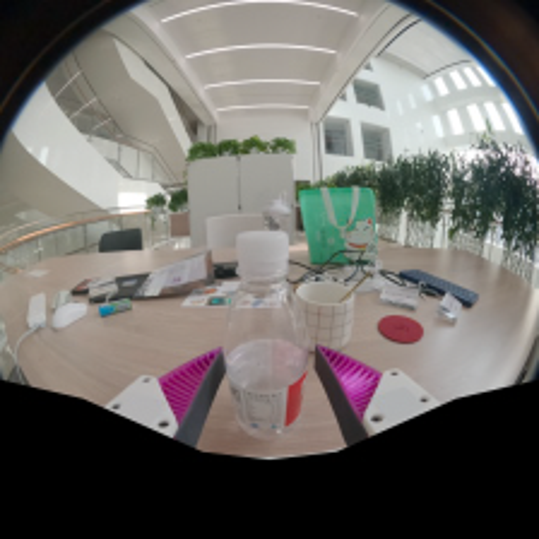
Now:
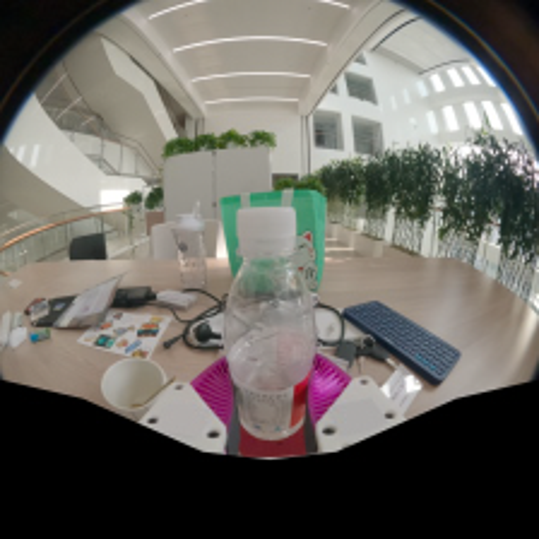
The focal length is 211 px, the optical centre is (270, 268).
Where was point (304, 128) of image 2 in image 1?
[314, 135]
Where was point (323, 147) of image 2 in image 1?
[334, 154]
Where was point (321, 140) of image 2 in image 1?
[330, 147]
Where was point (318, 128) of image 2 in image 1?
[328, 135]
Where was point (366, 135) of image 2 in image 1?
[375, 141]
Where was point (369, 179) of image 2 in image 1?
[383, 184]
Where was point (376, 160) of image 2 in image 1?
[388, 165]
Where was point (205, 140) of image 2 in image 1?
[229, 145]
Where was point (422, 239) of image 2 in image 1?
[433, 239]
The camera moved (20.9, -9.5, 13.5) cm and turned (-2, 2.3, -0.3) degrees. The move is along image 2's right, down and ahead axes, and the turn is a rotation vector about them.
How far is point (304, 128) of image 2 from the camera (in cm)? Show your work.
Same point in image 1: (314, 135)
Lens distortion: too large to triangulate
Depth by eye ≈ 606.3 cm
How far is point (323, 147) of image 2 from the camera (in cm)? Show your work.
Same point in image 1: (334, 154)
Lens distortion: too large to triangulate
Depth by eye ≈ 615.3 cm
